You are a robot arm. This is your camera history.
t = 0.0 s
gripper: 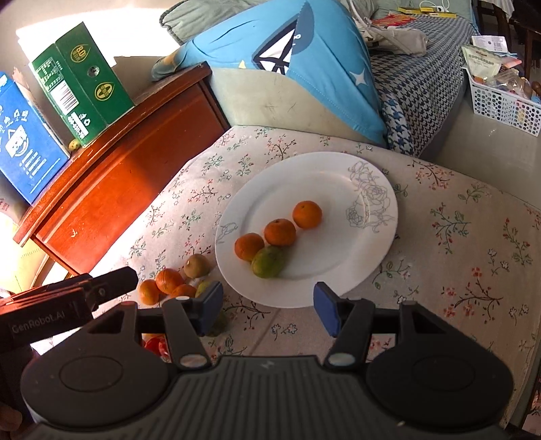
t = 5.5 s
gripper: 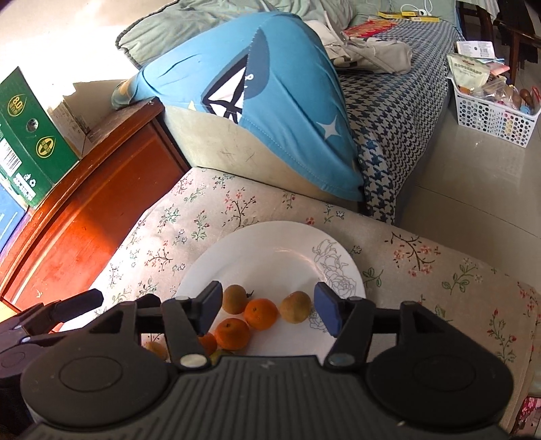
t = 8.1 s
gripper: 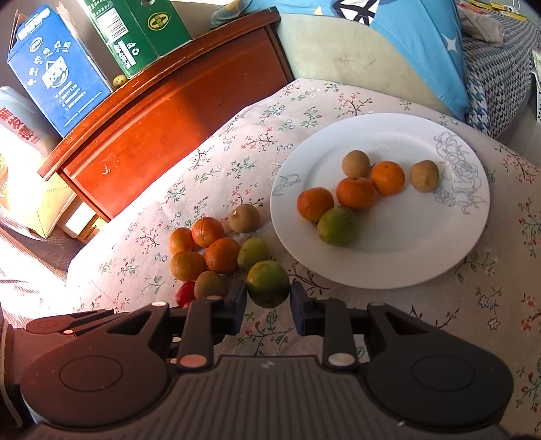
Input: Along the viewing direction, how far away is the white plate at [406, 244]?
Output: 0.167 m
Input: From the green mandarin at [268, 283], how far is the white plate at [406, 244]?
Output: 0.109 m
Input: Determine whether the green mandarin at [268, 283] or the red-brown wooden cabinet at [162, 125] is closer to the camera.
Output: the green mandarin
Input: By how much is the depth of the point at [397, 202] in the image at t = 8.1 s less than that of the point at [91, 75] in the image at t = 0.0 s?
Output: 0.082 m
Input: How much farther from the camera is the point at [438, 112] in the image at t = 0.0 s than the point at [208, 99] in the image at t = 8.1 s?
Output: 0.134 m
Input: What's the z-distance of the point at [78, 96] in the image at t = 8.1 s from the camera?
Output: 0.324 m
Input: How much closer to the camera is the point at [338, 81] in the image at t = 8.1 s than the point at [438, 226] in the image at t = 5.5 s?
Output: 0.208 m
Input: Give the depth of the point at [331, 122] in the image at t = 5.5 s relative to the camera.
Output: 0.224 m
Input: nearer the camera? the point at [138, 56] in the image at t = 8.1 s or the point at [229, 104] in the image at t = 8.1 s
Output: the point at [138, 56] in the image at t = 8.1 s
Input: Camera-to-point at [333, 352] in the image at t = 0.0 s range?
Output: 0.061 m
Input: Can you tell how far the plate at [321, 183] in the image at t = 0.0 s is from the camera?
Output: 0.296 m
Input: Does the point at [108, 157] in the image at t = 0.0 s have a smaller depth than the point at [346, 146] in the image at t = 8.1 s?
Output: nope
